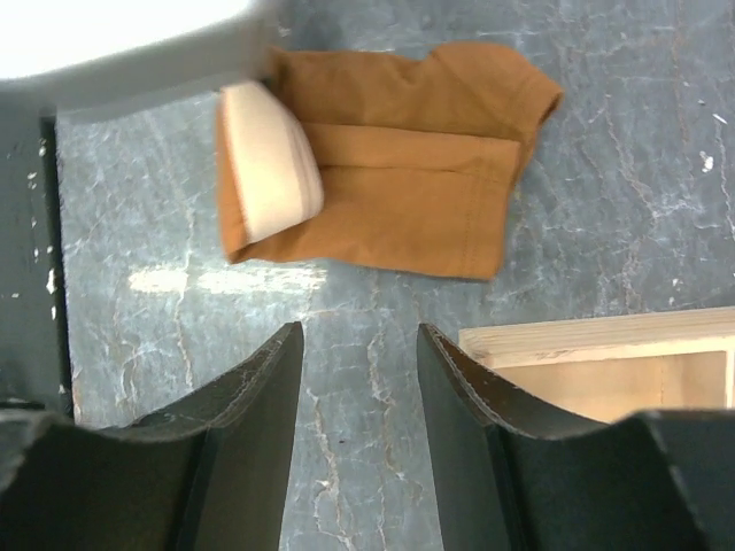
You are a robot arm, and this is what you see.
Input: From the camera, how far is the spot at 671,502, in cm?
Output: Looking through the camera, the spot at 671,502 is about 3.4 cm away.
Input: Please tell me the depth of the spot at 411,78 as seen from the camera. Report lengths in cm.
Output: The photo places the spot at 411,78 at a depth of 21.4 cm.
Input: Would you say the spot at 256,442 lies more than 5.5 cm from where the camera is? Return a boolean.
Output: True
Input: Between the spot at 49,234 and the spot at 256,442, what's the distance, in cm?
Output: Going straight from the spot at 49,234 to the spot at 256,442 covers 23.0 cm.
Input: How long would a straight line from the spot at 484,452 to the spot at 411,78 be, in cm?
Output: From the spot at 484,452 to the spot at 411,78 it is 18.8 cm.
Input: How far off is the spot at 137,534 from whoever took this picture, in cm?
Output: Seen from the camera, the spot at 137,534 lies at a depth of 5.0 cm.
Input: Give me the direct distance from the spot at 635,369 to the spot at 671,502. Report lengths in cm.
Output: A straight line from the spot at 635,369 to the spot at 671,502 would be 25.3 cm long.
